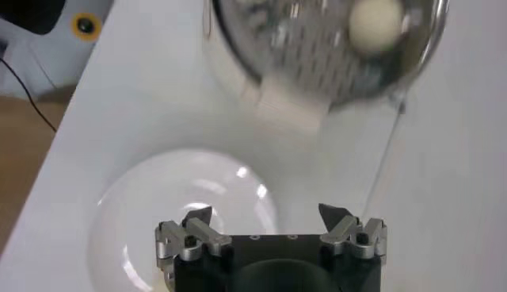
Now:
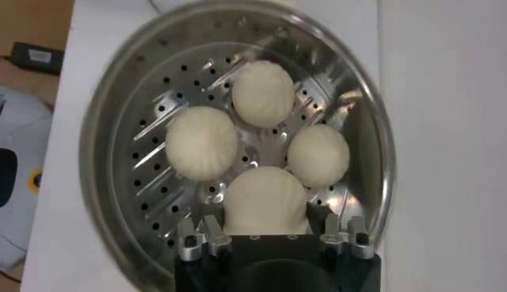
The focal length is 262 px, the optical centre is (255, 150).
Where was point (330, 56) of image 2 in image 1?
out of view
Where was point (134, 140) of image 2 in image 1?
out of view
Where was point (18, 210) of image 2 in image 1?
[55, 46]
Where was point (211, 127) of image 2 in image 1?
out of view
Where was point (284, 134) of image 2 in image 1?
out of view
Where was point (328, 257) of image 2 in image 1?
on the gripper
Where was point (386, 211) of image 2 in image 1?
[423, 66]
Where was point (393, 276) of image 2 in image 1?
[380, 186]
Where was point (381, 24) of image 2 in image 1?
out of view
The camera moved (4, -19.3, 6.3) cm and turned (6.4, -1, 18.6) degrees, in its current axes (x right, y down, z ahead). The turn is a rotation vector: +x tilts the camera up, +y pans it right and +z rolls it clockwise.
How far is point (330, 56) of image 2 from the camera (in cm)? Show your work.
Same point in image 1: out of view, so can't triangulate
Estimated depth ≈ 29.1 cm
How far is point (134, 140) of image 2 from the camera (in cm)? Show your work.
Same point in image 1: out of view, so can't triangulate
Estimated depth ≈ 27.1 cm
